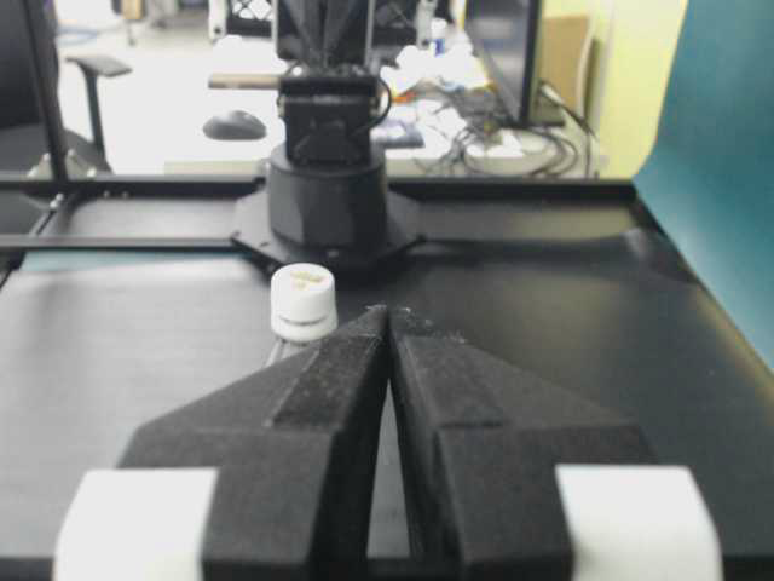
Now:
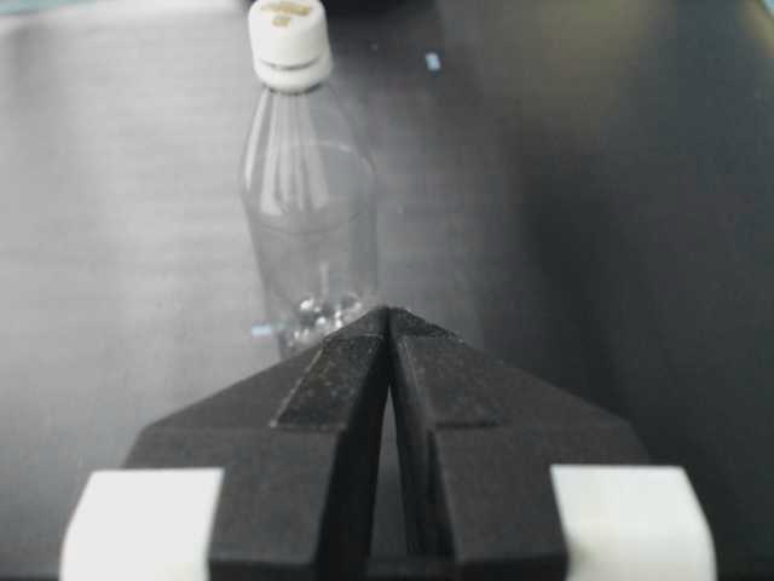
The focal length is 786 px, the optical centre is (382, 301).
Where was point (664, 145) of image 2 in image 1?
[627, 417]
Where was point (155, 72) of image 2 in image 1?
[168, 327]
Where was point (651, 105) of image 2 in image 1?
[613, 381]
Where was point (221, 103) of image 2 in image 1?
[226, 358]
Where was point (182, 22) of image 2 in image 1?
[197, 287]
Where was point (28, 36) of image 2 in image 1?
[57, 291]
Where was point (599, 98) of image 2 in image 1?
[567, 372]
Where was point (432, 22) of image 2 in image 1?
[419, 300]
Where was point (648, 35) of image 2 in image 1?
[609, 322]
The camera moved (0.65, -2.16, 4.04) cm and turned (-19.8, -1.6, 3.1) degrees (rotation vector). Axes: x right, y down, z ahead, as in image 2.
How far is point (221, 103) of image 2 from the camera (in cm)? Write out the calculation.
In image 1: (226, 358)
Lens distortion: small
Without the rotation = (226, 358) rotated by (19.8, 1.6, -3.1) degrees = (240, 90)
Disparity in x = 240 - 221 = 19 px
Pixels from centre = 240 - 382 = -142 px
Depth = (focal length * move right - pixels from centre * move ahead) / disparity = (786 * 0.65 - (-142) * 4.04) / 19 = (510.9 - (-573.68)) / 19 = 1084.58 / 19 = 57.1 cm
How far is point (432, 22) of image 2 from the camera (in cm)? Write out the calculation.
In image 1: (419, 300)
Lens distortion: small
Without the rotation = (419, 300) rotated by (19.8, 1.6, -3.1) degrees = (436, 14)
Disparity in y = 14 - 22 = -8 px, too small to triangulate
Estimated depth ≈ 64.6 cm
